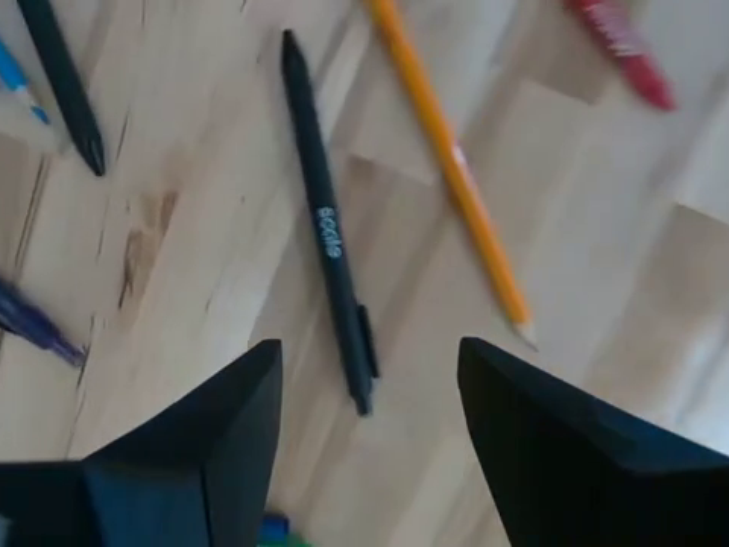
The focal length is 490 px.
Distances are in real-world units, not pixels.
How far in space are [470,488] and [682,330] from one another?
0.108 meters

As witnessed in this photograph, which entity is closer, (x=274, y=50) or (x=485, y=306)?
(x=274, y=50)

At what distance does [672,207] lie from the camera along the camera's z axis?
20.0cm

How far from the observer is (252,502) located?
0.260 feet

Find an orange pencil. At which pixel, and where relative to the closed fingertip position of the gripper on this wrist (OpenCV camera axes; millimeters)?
(450, 160), offset (29, -61, 78)

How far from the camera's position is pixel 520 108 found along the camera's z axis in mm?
189

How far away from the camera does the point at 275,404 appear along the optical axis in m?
0.093

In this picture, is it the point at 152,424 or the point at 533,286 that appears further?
the point at 533,286

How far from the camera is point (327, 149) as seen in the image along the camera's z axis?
18.5 centimetres

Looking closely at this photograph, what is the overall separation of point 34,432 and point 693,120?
288 mm

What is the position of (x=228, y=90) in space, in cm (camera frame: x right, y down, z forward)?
(-5.0, -6.8, 17.9)

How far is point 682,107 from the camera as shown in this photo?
195 millimetres

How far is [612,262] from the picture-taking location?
0.662 ft

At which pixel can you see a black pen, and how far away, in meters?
(328, 228), 0.185 meters

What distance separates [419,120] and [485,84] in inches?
1.08

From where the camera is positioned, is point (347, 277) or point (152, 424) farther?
point (347, 277)

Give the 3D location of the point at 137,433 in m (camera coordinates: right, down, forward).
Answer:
(-0.030, 0.021, 0.062)

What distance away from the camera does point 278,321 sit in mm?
194

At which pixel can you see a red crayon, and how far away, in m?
(617, 53), 0.189 m
